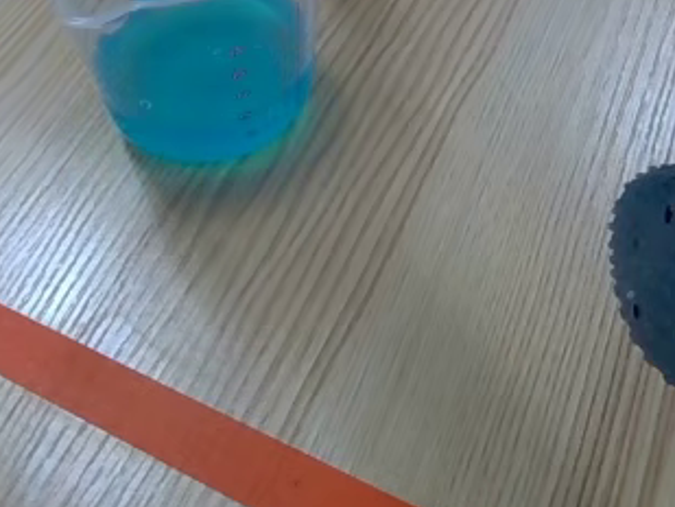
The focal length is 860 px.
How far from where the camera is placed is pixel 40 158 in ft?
0.981

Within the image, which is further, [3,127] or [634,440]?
[3,127]

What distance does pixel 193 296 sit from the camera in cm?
26.8

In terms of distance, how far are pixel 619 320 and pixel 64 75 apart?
0.701 feet

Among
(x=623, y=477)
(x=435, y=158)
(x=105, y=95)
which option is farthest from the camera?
(x=435, y=158)

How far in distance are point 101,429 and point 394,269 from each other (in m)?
0.100

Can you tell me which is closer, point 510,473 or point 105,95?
point 510,473

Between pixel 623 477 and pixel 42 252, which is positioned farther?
pixel 42 252

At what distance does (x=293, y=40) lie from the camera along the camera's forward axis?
25.9 cm

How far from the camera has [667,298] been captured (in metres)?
0.101

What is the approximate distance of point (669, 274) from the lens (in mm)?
100

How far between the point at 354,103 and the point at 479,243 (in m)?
0.070

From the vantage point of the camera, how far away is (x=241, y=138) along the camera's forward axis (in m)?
0.280

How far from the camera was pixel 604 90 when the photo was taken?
0.306m

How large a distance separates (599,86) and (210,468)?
0.603ft

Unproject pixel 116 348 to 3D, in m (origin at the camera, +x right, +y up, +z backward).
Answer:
(-0.067, -0.029, -0.259)

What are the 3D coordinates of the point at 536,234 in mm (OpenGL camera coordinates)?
(60, 6, -276)

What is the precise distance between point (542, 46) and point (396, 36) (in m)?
0.052

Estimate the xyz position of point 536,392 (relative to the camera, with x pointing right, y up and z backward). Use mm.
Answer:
(53, -37, -250)

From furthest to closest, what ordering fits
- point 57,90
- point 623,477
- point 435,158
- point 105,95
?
point 57,90 > point 435,158 > point 105,95 > point 623,477

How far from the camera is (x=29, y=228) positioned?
283mm

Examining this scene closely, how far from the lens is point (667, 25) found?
32.1 centimetres

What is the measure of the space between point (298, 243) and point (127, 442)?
0.081 meters
